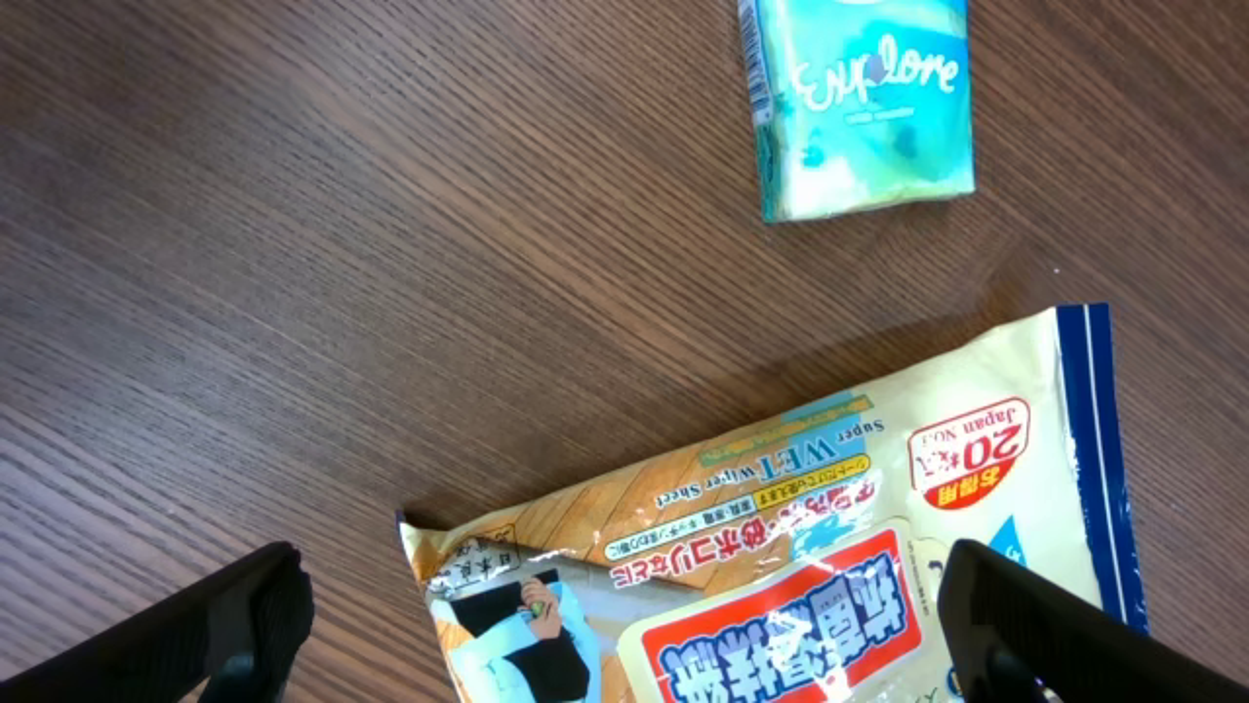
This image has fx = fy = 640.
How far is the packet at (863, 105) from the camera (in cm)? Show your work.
Physical span ≈ 5.5 cm
Endpoints: (753, 111), (969, 100)
Apparent span = √((969 - 753)² + (111 - 100)²) = 216 px
Depth = focal length × physical span / apparent span = 640 × 5.5 / 216 = 16.3 cm
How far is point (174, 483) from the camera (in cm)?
19.6
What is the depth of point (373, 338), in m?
0.190
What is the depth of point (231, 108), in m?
0.172
